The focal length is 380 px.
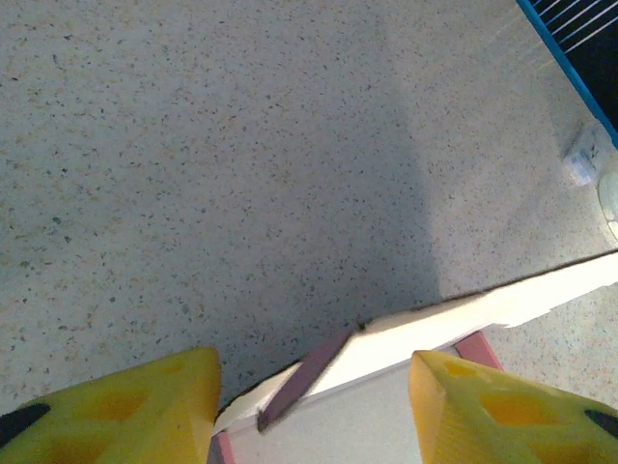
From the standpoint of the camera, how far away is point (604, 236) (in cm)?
47.5

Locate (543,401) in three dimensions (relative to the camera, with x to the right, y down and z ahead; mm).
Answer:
(41, 30, 65)

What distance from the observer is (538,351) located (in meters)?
0.351

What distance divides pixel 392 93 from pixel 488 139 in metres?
0.133

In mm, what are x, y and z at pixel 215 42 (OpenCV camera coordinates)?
(-71, -144, 284)

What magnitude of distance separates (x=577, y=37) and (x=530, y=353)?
53.3 centimetres

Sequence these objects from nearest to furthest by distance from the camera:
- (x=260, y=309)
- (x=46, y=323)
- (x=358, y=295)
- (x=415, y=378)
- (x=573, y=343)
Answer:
1. (x=415, y=378)
2. (x=46, y=323)
3. (x=260, y=309)
4. (x=358, y=295)
5. (x=573, y=343)

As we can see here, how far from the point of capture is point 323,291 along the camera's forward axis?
0.867 ft

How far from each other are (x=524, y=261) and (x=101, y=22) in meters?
0.419

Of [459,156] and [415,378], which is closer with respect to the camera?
[415,378]

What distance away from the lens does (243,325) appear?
0.760 feet

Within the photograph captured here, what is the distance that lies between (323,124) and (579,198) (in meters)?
0.373

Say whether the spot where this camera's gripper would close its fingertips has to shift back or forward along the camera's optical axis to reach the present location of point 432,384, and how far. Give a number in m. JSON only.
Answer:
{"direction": "back", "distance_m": 0.017}

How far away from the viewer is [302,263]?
0.263 m

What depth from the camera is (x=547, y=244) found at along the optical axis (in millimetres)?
410

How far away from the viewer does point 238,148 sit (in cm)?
26.6

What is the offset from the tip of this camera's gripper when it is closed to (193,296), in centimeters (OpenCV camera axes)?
(-7.0, 0.4, 13.0)

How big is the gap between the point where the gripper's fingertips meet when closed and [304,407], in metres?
0.160

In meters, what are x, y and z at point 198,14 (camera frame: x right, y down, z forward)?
(-0.084, -0.166, 0.284)

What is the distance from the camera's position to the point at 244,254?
0.806ft

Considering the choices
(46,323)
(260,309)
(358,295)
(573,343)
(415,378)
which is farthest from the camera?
(573,343)

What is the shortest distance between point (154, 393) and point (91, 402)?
1.0cm

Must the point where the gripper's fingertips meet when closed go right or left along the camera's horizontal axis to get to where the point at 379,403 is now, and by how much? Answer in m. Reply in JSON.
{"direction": "right", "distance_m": 0.047}

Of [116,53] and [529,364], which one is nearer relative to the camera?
[116,53]

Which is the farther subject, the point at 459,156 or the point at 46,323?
the point at 459,156

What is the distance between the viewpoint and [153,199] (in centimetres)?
22.8

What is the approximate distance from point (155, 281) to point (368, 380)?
0.156m
